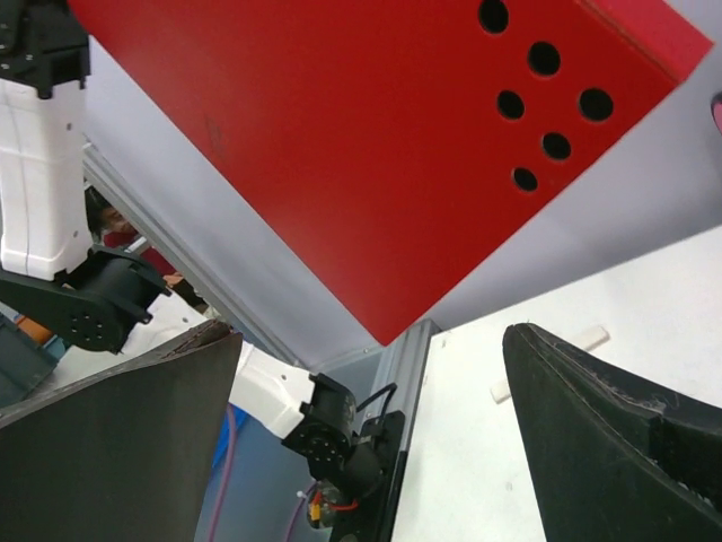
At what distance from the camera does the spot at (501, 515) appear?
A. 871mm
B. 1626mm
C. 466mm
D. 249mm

C. 466mm

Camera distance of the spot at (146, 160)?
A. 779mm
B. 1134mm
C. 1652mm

A. 779mm

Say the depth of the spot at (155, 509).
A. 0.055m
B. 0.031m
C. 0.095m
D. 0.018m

C. 0.095m

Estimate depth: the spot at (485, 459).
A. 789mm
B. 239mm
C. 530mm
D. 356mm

C. 530mm

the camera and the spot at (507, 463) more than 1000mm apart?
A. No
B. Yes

A. No

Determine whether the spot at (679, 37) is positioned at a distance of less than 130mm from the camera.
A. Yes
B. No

A. Yes

